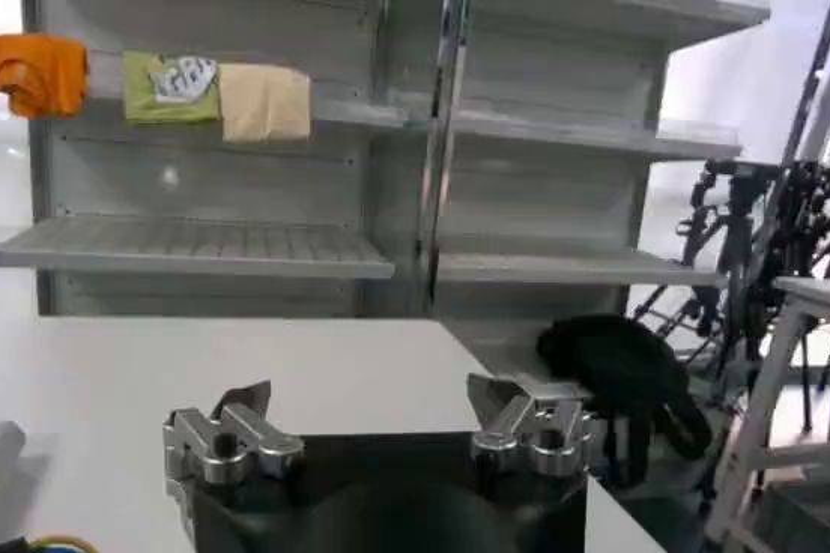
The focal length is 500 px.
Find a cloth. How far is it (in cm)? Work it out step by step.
Pixel: (32, 63)
Edges: (32, 35), (32, 117)
Apparent span = 117 − 35 = 82 px
Actual span ≈ 15.4 cm
Depth = focal length × actual span ÷ apparent span = 500 × 15.4 ÷ 82 = 93.9 cm
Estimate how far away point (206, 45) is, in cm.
137.3
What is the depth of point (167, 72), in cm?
102.0
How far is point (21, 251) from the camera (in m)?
1.043
